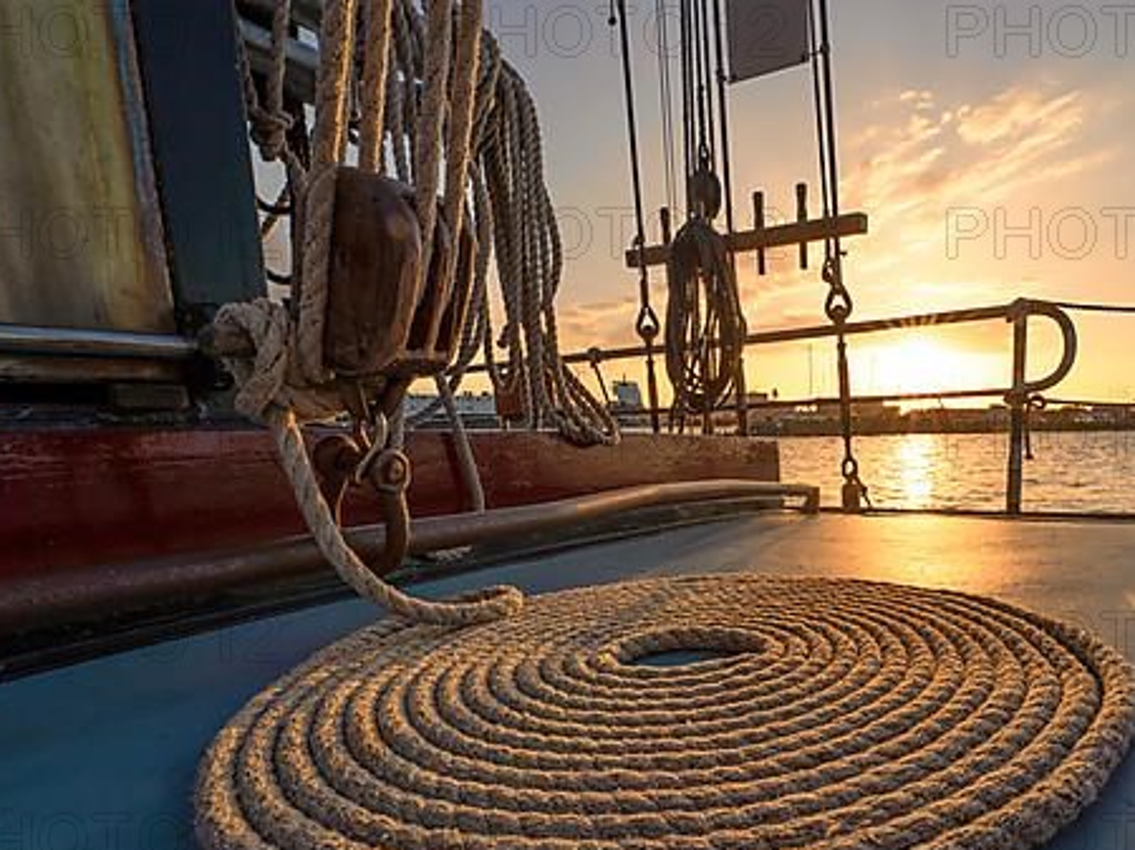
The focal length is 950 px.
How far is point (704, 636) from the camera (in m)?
1.20
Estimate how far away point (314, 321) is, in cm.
98.5
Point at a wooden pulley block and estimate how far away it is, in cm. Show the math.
Location: (372, 276)
Opposite edges: (366, 374), (377, 175)
Size in the image = √((377 − 366)² + (374 − 175)²) = 199 px
Actual size ≈ 20.4 cm
Distance = focal length × actual size / size in the image = 950 × 20.4 / 199 = 97.4 cm
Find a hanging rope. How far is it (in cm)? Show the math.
Location: (704, 319)
Opposite edges: (702, 220), (704, 414)
Size in the image = √((704 − 702)² + (414 − 220)²) = 194 px
Actual size ≈ 52.6 cm
Distance = focal length × actual size / size in the image = 950 × 52.6 / 194 = 257.6 cm
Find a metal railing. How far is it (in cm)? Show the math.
Location: (992, 314)
Opposite edges: (563, 359), (1068, 374)
Size in the image = √((1068 − 563)² + (374 − 359)²) = 505 px
Actual size ≈ 129.0 cm
Distance = focal length × actual size / size in the image = 950 × 129.0 / 505 = 242.7 cm
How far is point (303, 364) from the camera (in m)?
1.01
